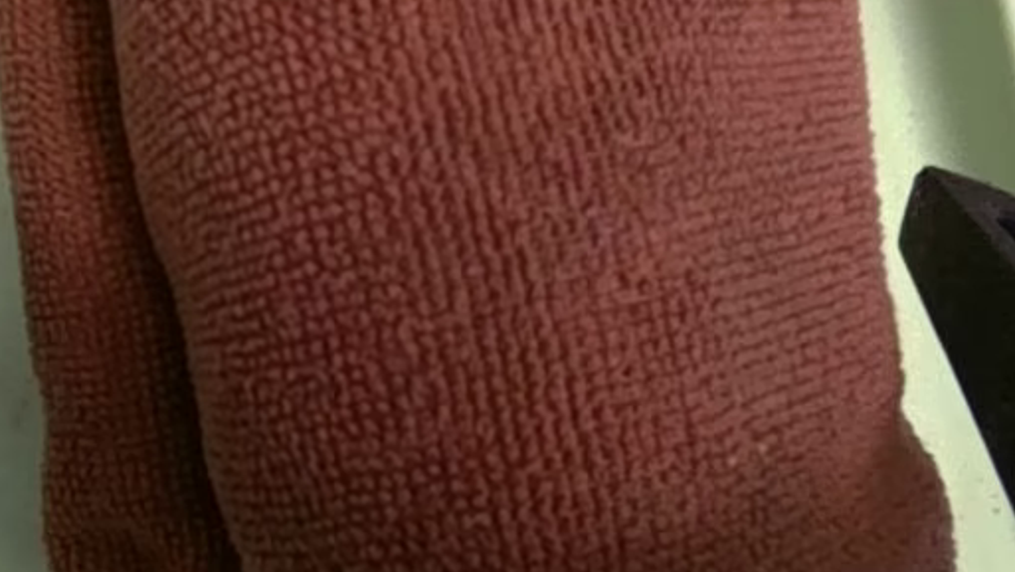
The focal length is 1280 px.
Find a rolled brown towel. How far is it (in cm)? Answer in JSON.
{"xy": [456, 214], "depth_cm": 8.6}
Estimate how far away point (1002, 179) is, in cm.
16.1
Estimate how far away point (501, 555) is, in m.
0.086
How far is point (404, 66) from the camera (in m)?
0.087
